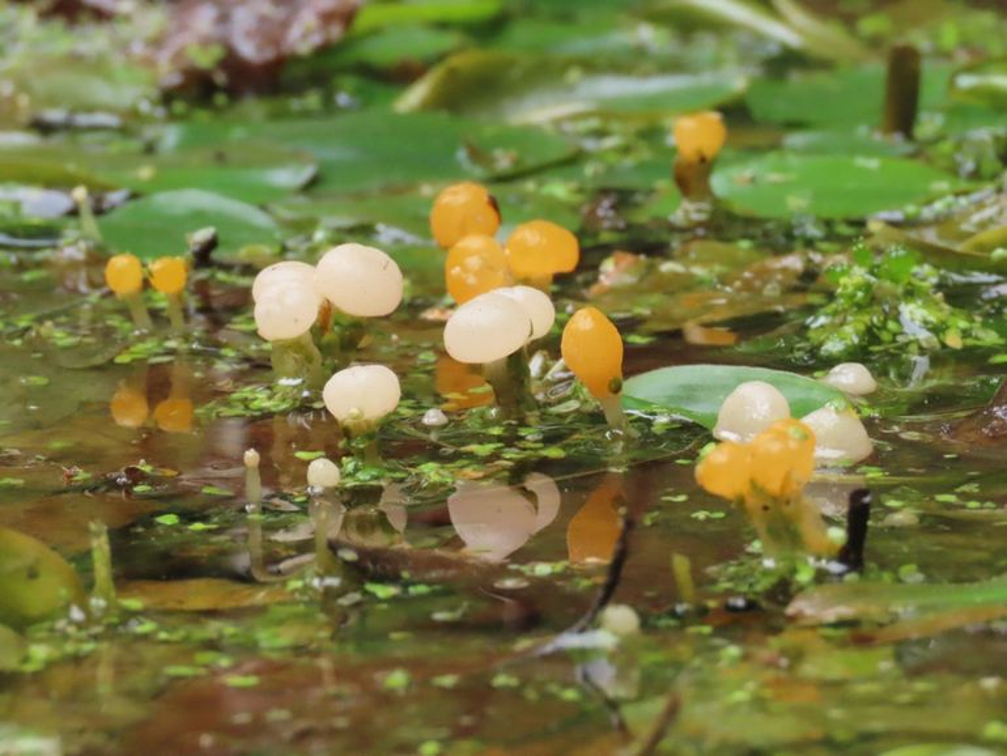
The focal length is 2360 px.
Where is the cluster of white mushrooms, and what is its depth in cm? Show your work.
Position in the image: (317, 304)
Opposite edges: (306, 263), (375, 427)
Size in the image = √((375 − 306)² + (427 − 263)²) = 178 px
Physical size ≈ 1.3 cm
Distance = focal length × physical size / size in the image = 2360 × 1.3 / 178 = 17.2 cm
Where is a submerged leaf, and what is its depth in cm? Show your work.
Position in the image: (714, 389)
Opposite edges: (623, 391), (840, 391)
Size in the image = 840 − 623 = 217 px
Physical size ≈ 1.6 cm
Distance = focal length × physical size / size in the image = 2360 × 1.6 / 217 = 17.4 cm
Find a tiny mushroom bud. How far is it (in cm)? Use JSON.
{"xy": [597, 359], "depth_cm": 16.4}
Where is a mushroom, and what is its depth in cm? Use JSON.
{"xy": [492, 343], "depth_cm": 16.5}
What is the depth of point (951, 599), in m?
0.14
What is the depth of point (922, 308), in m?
0.20
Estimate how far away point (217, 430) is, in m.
0.18
